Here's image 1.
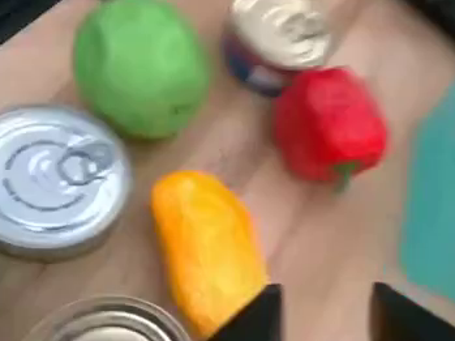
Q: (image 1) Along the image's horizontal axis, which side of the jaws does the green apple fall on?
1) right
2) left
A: 2)
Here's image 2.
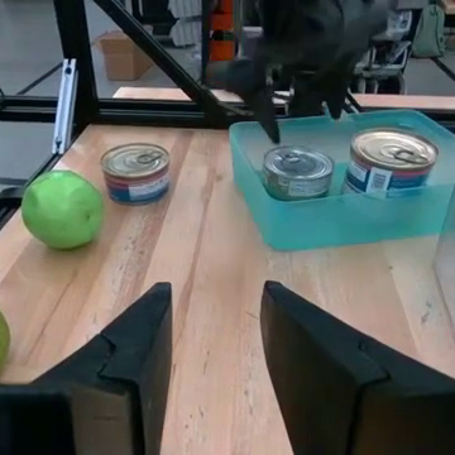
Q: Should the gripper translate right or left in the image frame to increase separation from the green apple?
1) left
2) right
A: 2)
